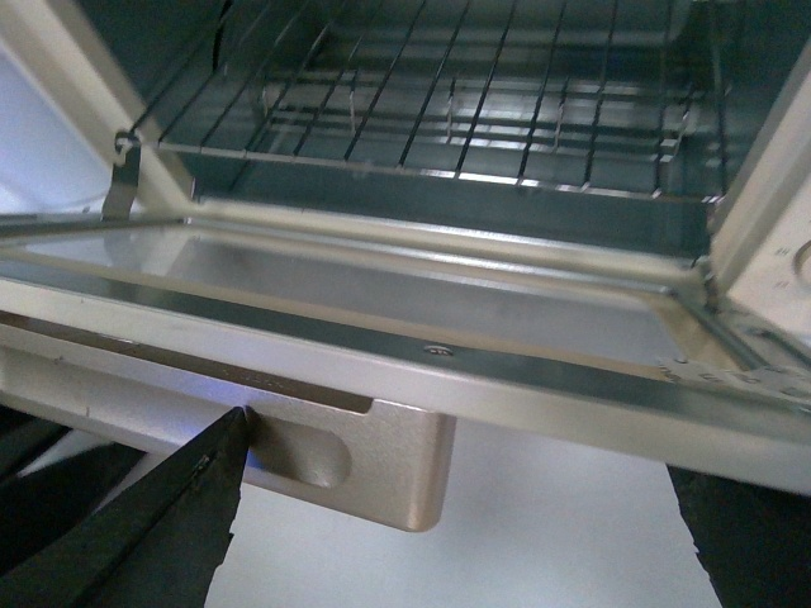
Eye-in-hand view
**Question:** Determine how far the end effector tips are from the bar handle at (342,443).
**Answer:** 2 cm

